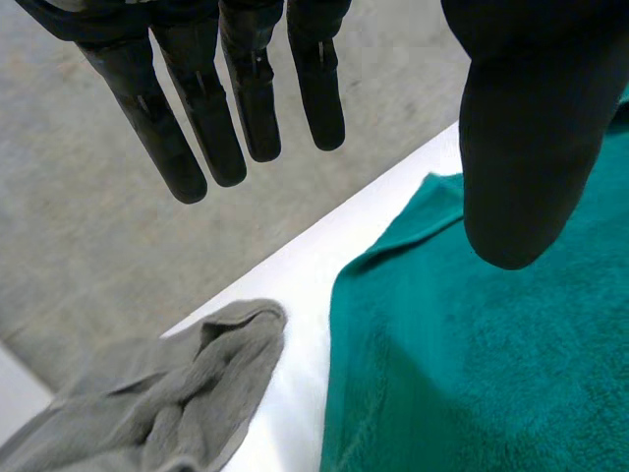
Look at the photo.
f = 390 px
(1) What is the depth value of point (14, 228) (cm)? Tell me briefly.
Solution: The camera is separated from point (14, 228) by 55.9 cm.
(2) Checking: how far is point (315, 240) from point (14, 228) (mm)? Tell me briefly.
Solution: As the crow flies, point (315, 240) to point (14, 228) is 444 mm.
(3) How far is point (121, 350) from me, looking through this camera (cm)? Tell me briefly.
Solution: The depth of point (121, 350) is 48.9 cm.
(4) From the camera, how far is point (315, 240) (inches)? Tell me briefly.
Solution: The camera sees point (315, 240) at a depth of 23.8 in.
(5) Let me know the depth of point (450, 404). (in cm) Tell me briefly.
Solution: The camera is separated from point (450, 404) by 21.2 cm.
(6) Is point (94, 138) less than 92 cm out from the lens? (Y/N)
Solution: Y
